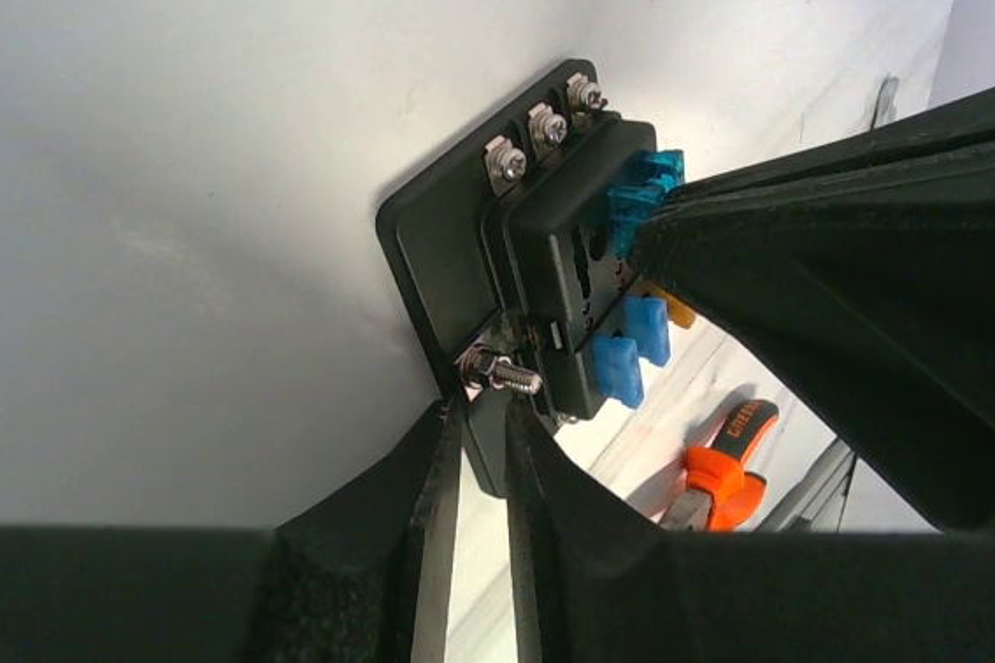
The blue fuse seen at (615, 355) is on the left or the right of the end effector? Right
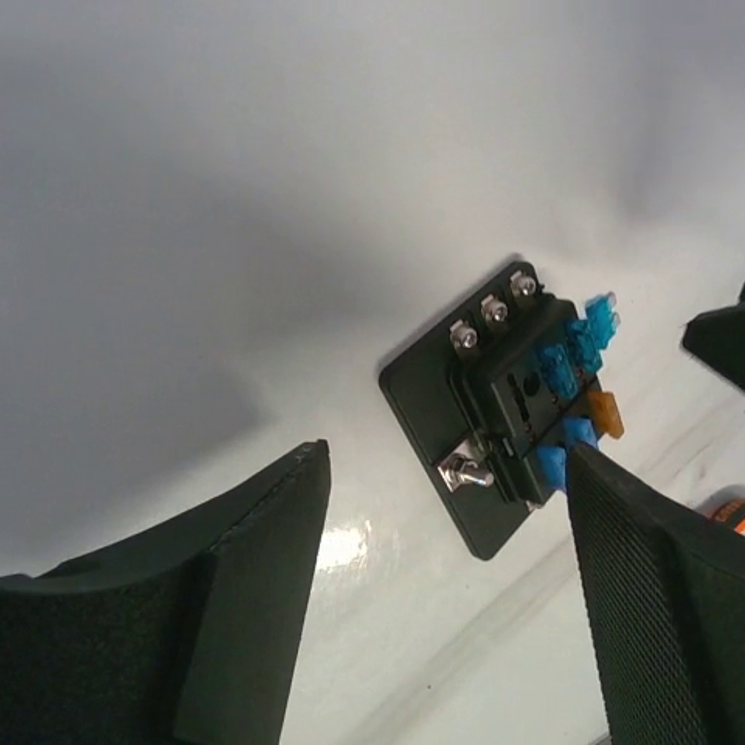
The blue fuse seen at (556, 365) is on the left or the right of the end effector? Right
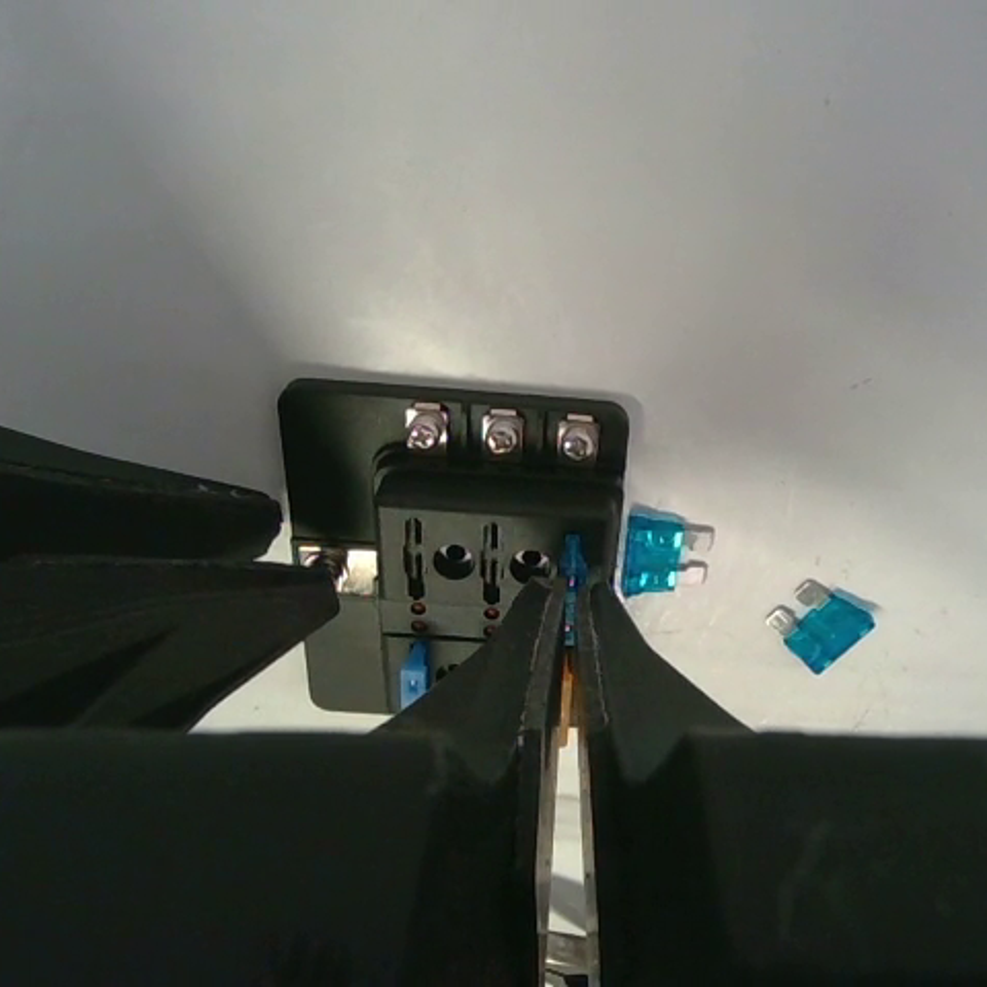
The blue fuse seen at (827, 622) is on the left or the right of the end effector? Right
